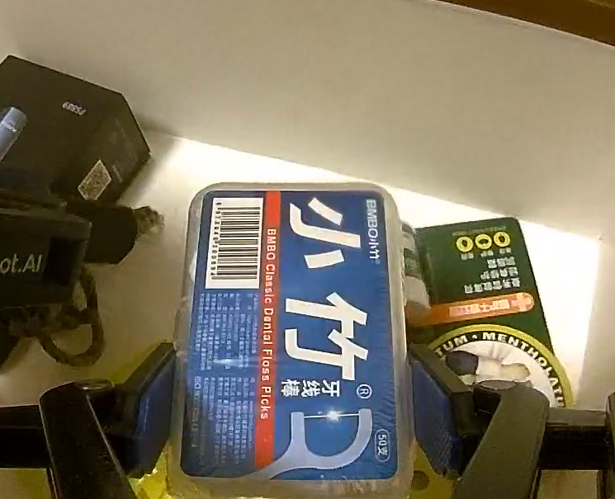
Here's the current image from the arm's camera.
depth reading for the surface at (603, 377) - 19 cm.
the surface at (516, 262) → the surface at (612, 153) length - 6 cm.
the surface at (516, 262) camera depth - 24 cm.
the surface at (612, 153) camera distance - 19 cm.
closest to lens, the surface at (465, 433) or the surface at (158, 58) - The surface at (465, 433).
